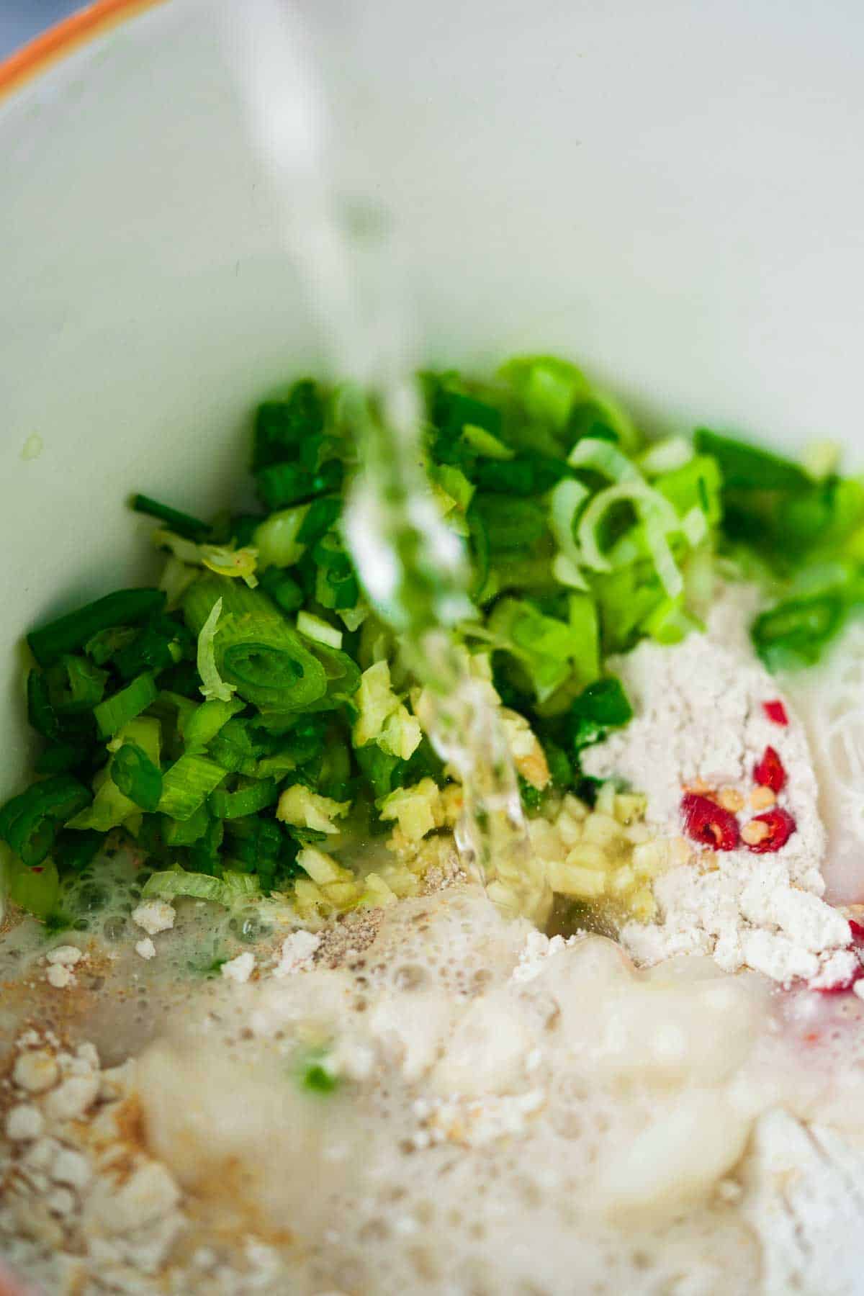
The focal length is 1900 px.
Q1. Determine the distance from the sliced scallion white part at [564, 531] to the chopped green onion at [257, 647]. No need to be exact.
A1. About 0.05 m, straight-line.

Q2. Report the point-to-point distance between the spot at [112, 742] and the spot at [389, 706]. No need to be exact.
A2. Around 0.04 m, point to point.

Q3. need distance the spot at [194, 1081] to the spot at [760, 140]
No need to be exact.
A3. Looks like 0.14 m.

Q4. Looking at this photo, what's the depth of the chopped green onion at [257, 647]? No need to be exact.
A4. 0.25 m from the camera.

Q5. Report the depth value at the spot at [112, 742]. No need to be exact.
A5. That's 0.25 m.

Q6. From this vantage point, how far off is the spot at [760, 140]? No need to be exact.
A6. Depth: 0.25 m.

